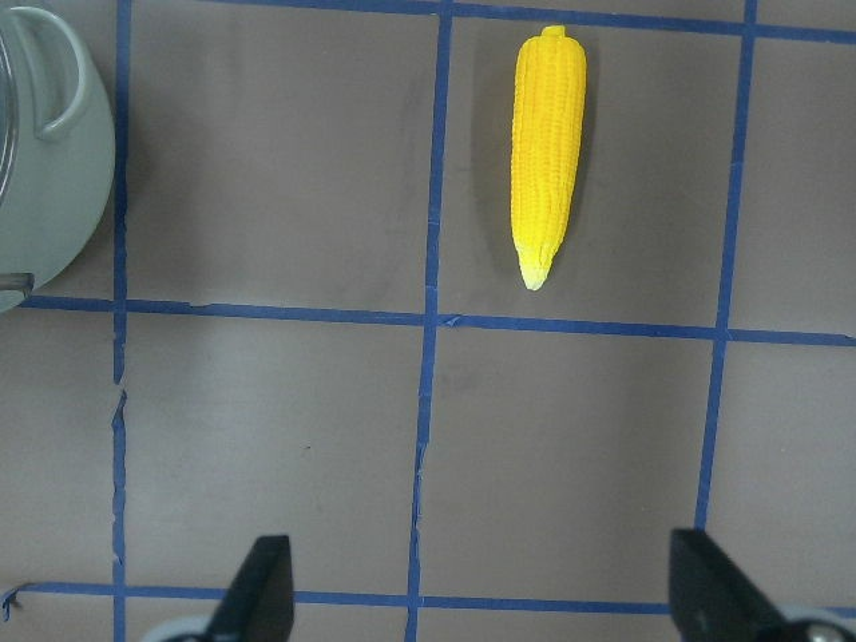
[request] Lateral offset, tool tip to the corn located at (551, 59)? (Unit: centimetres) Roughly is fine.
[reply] Best guess: 7 cm right.
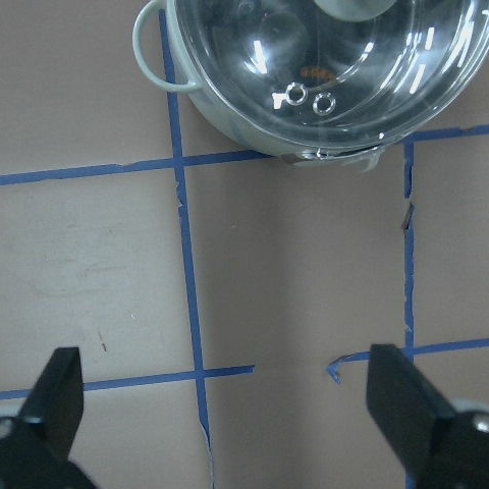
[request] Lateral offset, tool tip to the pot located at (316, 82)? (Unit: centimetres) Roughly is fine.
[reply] Best guess: 10 cm right.
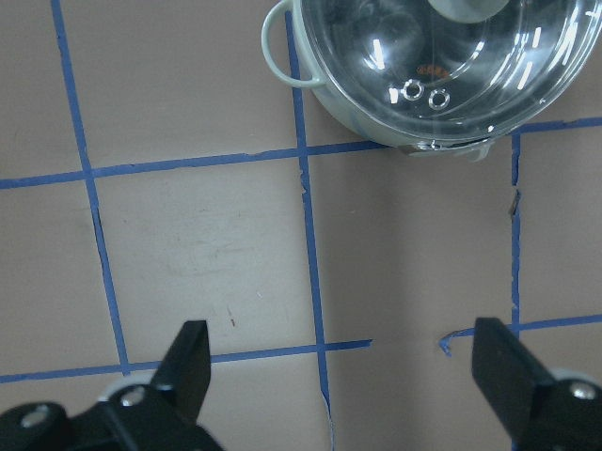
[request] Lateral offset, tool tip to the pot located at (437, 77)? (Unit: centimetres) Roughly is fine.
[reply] Best guess: 11 cm right.
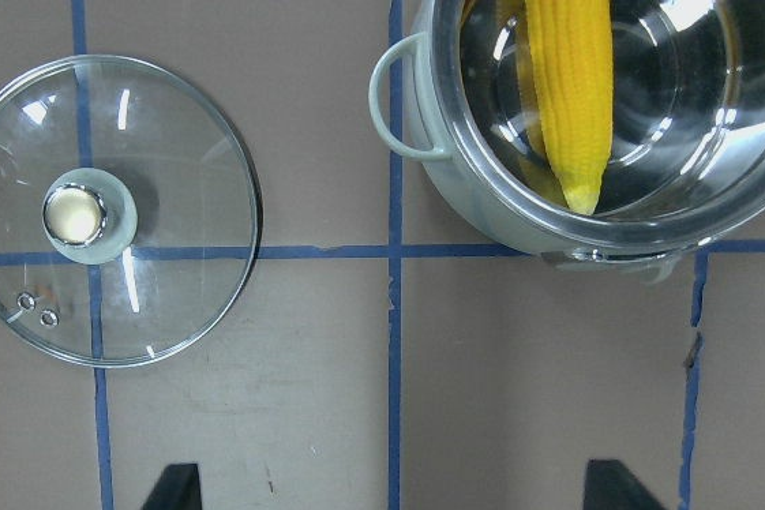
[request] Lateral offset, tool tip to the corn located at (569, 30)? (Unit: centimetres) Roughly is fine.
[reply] Best guess: 12 cm right.
